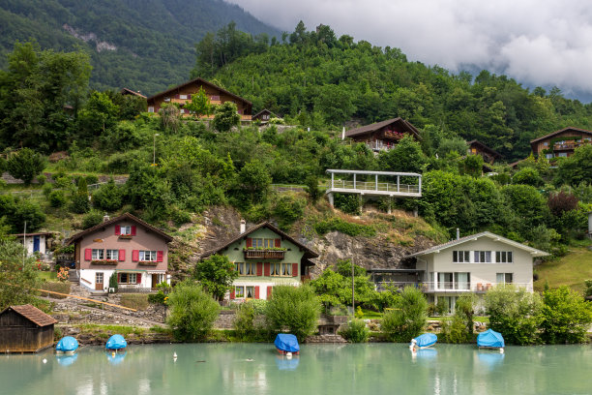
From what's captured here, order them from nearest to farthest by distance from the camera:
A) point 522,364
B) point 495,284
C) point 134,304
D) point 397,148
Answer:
point 522,364 → point 134,304 → point 495,284 → point 397,148

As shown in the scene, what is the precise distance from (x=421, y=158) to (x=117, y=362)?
44223 millimetres

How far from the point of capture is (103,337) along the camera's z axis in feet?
144

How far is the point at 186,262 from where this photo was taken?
5428cm

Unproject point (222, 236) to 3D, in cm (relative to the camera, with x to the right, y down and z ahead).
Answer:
(-691, 366, 5784)

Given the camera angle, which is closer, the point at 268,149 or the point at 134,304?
the point at 134,304

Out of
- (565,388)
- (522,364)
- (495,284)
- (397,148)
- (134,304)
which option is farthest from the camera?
(397,148)

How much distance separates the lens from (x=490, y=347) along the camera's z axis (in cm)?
4462

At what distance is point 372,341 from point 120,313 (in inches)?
751

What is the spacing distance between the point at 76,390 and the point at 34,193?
114 feet

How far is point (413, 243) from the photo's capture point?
6197cm

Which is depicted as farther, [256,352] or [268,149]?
[268,149]

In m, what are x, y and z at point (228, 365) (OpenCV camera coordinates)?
(-4.09, 10.22, 37.75)

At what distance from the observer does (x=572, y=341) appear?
1866 inches

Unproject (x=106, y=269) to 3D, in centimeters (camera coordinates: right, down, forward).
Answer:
(-1565, 596, 5128)

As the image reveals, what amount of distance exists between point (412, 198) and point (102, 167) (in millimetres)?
33349

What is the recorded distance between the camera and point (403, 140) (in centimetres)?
7238

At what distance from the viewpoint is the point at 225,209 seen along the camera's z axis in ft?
197

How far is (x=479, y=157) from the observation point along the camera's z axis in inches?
3063

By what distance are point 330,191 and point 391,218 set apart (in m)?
6.86

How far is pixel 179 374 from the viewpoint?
115ft

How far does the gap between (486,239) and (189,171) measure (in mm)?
28851
